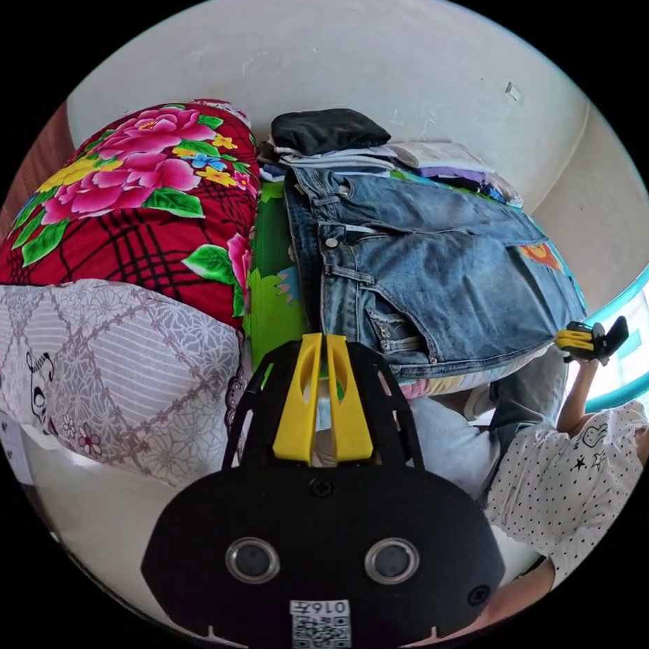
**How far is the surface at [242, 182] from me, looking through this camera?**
It's 34.8 centimeters away.

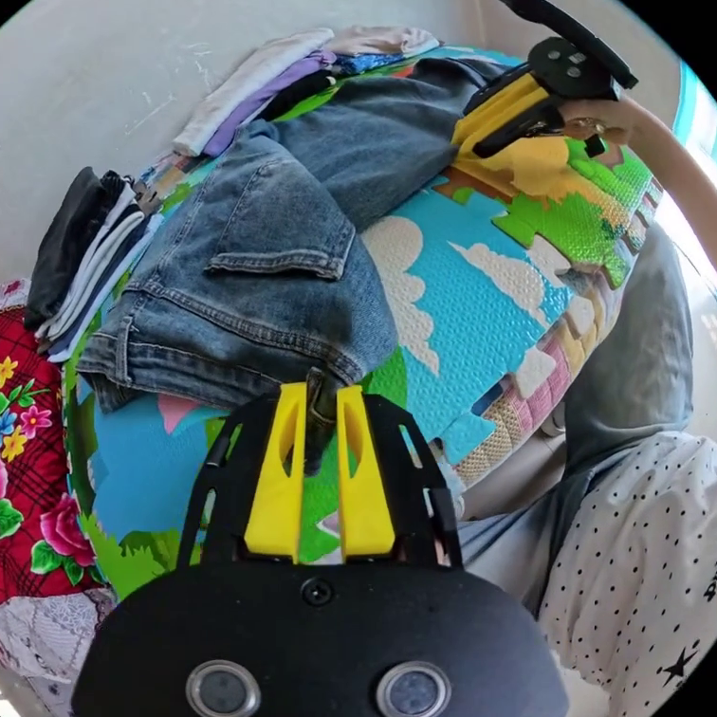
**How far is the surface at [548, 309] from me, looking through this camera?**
It's 22.9 centimeters away.

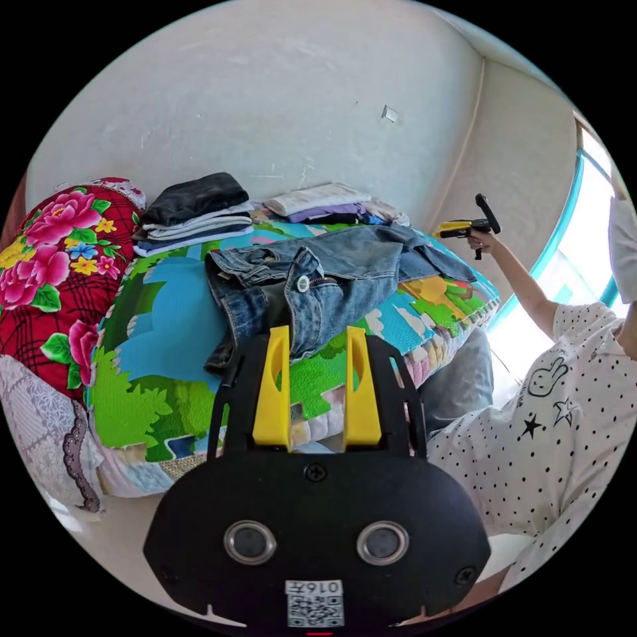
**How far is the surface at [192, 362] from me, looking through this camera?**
It's 27.7 centimeters away.

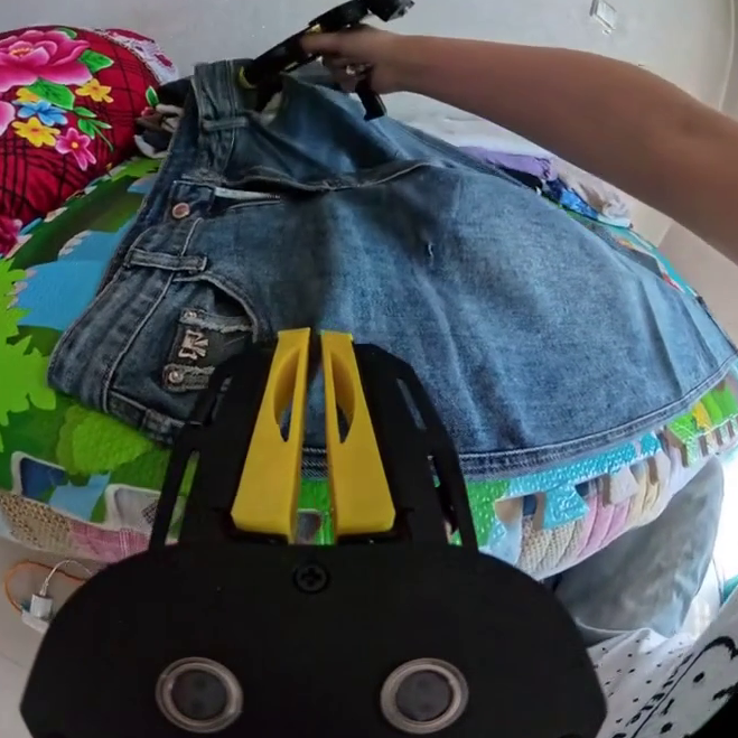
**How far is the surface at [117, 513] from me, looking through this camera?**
It's 15.0 centimeters away.

